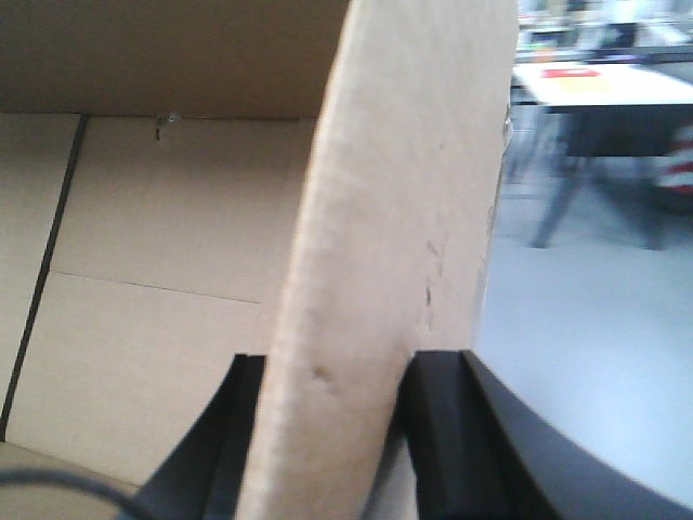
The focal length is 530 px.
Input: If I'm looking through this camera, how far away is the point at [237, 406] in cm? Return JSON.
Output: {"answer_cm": 9.2}
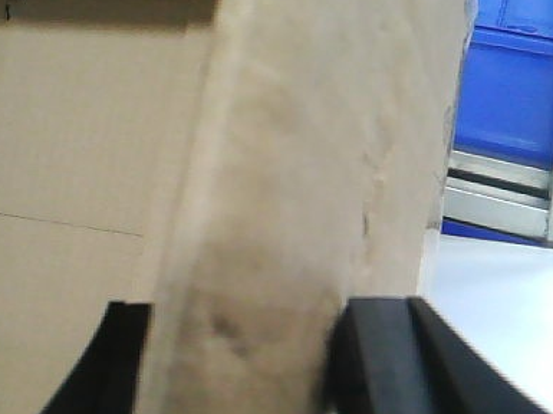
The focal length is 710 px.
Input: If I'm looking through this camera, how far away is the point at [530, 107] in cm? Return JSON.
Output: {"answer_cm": 81.9}
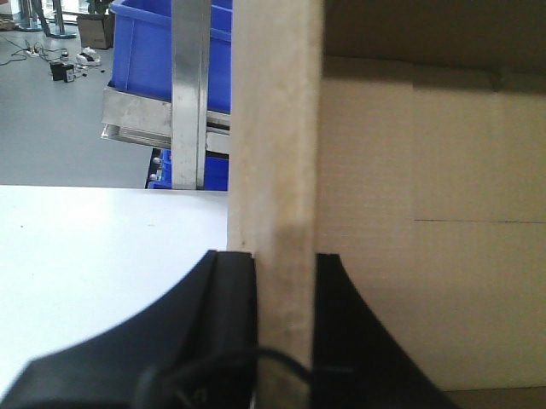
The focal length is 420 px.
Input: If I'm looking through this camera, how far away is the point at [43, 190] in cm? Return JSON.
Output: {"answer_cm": 76.3}
